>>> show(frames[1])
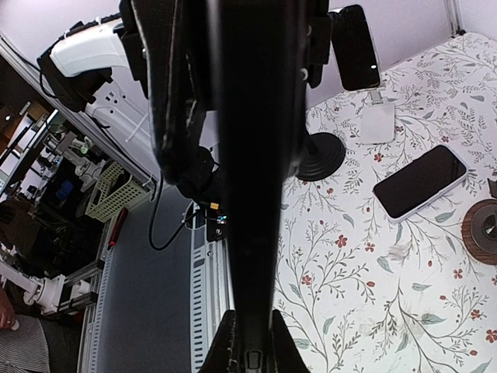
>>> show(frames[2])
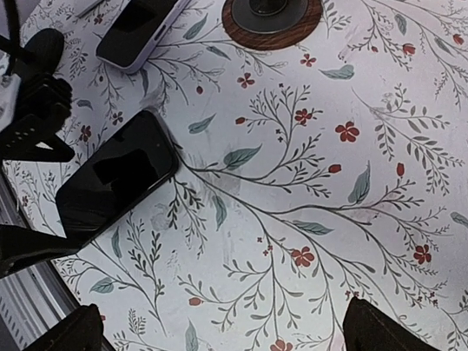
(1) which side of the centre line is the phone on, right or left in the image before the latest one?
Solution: right
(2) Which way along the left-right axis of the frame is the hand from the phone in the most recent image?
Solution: right
